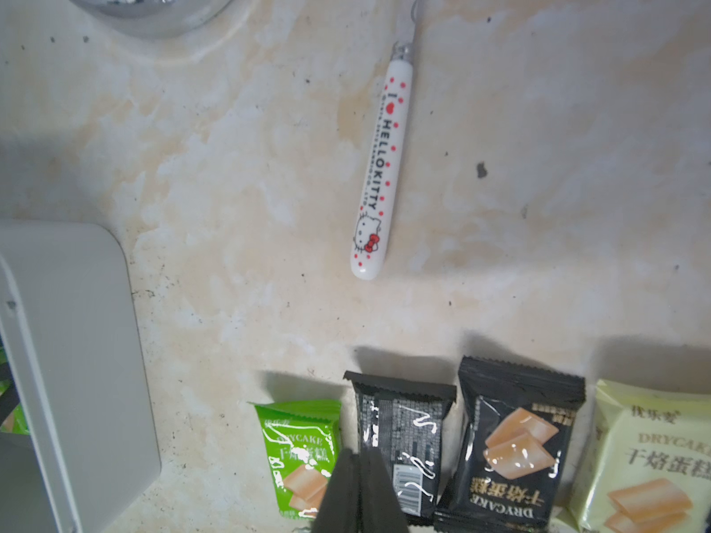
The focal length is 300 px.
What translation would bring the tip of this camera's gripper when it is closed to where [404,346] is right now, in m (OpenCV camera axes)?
(0.022, -0.016, 0.056)

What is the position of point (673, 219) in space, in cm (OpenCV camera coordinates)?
(11.9, -1.6, 10.9)

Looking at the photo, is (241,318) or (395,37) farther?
(241,318)

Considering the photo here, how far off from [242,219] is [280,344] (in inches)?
2.65

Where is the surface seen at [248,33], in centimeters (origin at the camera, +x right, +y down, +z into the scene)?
(-4.8, -9.7, 13.9)

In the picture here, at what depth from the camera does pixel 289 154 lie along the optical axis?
0.14 m

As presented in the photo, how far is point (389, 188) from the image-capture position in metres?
0.13

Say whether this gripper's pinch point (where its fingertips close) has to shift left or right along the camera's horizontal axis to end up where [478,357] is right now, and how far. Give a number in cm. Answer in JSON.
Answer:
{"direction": "right", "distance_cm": 5.3}

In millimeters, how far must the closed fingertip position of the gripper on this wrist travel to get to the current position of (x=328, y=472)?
85

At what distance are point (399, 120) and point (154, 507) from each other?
314mm

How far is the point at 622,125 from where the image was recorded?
10.9 centimetres

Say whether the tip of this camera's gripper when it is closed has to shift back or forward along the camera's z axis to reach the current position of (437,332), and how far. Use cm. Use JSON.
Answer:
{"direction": "forward", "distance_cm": 5.0}

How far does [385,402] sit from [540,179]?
11.4 centimetres

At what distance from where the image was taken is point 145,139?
165mm

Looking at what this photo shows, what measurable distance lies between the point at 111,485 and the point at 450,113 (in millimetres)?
266

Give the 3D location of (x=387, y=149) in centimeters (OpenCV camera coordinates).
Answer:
(1.3, -4.4, 12.2)

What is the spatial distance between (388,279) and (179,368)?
0.493 feet

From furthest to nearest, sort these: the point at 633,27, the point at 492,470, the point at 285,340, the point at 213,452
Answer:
the point at 213,452
the point at 285,340
the point at 492,470
the point at 633,27

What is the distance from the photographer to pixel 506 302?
0.13 m

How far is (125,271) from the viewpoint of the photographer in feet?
0.61

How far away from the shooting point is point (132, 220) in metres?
0.18

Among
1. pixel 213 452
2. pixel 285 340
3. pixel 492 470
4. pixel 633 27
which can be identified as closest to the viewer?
pixel 633 27

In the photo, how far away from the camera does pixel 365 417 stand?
14.7 centimetres

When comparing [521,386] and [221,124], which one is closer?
[521,386]

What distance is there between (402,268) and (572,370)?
86 mm

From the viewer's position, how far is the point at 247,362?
0.18 meters
